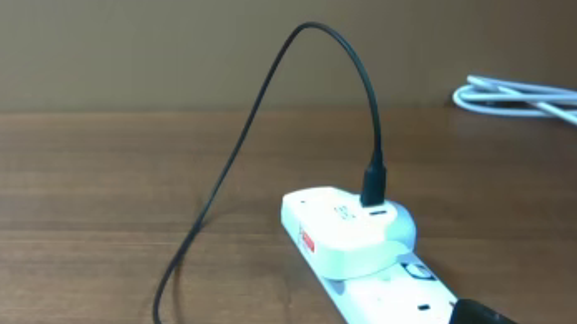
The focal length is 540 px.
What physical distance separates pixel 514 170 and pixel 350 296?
269mm

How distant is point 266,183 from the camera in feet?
1.604

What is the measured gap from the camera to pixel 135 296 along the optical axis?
0.351m

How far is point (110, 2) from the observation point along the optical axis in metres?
0.544

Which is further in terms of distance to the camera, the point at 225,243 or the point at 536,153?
the point at 536,153

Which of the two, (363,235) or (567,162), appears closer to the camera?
(363,235)

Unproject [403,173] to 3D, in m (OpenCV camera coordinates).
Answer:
(0.101, 0.010, 0.521)

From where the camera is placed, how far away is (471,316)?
0.317 feet

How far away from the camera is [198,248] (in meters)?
0.400

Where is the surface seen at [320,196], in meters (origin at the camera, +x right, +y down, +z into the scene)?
(0.021, 0.025, 0.408)

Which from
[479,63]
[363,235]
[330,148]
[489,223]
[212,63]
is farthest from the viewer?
[479,63]

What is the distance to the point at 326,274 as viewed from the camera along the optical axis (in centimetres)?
35.2

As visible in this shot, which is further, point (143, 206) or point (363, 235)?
point (143, 206)

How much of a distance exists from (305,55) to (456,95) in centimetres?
18.0

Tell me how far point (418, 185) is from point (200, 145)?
0.208 meters

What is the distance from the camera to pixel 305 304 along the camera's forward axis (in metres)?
0.362

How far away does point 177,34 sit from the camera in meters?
0.575

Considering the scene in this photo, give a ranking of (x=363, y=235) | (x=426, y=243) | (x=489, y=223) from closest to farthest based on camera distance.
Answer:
(x=363, y=235)
(x=426, y=243)
(x=489, y=223)

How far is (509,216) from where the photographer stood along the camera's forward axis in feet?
1.546

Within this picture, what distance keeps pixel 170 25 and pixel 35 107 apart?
187 mm

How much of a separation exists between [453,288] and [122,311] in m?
0.219

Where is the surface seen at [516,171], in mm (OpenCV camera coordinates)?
(203, 8, 539)

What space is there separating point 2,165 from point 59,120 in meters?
0.105
